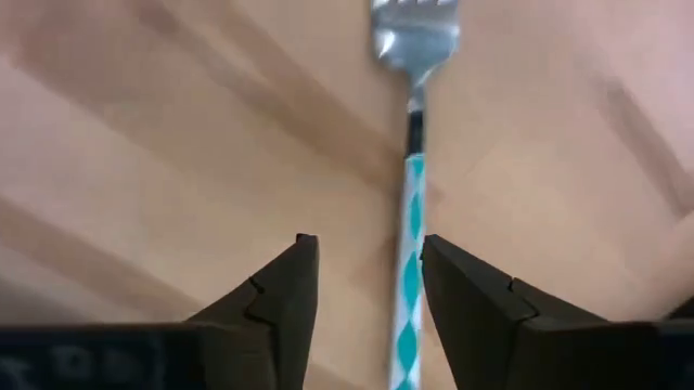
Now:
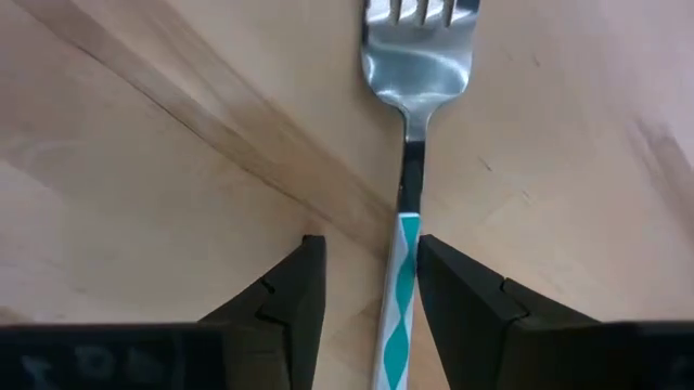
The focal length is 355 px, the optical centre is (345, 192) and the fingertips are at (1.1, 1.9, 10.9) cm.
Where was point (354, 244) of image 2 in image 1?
[371, 188]
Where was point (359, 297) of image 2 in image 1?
[377, 235]
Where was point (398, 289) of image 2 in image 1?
[410, 221]
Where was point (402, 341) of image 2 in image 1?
[415, 272]
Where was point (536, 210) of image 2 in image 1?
[520, 154]
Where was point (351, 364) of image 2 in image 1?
[373, 297]
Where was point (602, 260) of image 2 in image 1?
[578, 199]
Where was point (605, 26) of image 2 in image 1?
out of view
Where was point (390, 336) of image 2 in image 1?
[405, 265]
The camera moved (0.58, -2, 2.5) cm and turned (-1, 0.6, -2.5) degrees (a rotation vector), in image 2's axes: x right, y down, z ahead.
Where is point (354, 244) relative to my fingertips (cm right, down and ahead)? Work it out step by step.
Same point in image 1: (371, 188)
Lens distortion: small
With the camera's turn undone = (371, 188) rotated by (1, -0.6, 2.5) degrees = (368, 183)
Shift in y = 183 − 244 = -61 px
Pixels from centre = 183 − 192 = -9 px
Depth = (focal length × move down − pixels from centre × move ahead) ÷ shift = (355 × (-2) − (-9) × 2.5) ÷ (-61) = (-710 − (-22.5)) ÷ (-61) = -687.5 ÷ (-61) = 11.3 cm
Right of the camera = (x − centre x) × depth ÷ focal length = (354 − 345) × 11.3 ÷ 355 = 0.3 cm
Down from the camera = (y − centre y) × depth ÷ focal length = (244 − 192) × 11.3 ÷ 355 = 1.7 cm
Offset = (right, down, depth) − fingertips = (0.3, 1.7, 11.3) − (1.1, 1.9, 10.9) = (-0.8, -0.2, 0.4) cm
If I closed now, would that point be between the fingertips? yes
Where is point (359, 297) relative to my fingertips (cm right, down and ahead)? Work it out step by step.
Same point in image 1: (377, 235)
Lens distortion: small
With the camera's turn undone = (377, 235) rotated by (1, -0.6, 2.5) degrees = (371, 230)
Shift in y = 230 − 297 = -67 px
Pixels from centre = 230 − 192 = 38 px
Depth = (focal length × move down − pixels from centre × move ahead) ÷ shift = (355 × (-2) − 38 × 2.5) ÷ (-67) = (-710 − 95) ÷ (-67) = -805 ÷ (-67) = 12.0 cm
Right of the camera = (x − centre x) × depth ÷ focal length = (359 − 345) × 12.0 ÷ 355 = 0.5 cm
Down from the camera = (y − centre y) × depth ÷ focal length = (297 − 192) × 12.0 ÷ 355 = 3.5 cm
Offset = (right, down, depth) − fingertips = (0.5, 3.5, 12.0) − (1.1, 1.9, 10.9) = (-0.6, 1.6, 1.1) cm
If I closed now, would that point be between the fingertips? no
